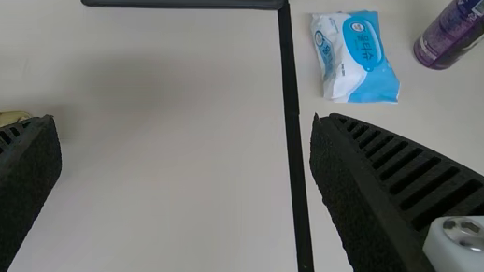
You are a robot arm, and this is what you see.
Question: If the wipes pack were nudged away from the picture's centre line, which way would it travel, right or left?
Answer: right

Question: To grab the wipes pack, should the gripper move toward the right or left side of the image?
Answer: right

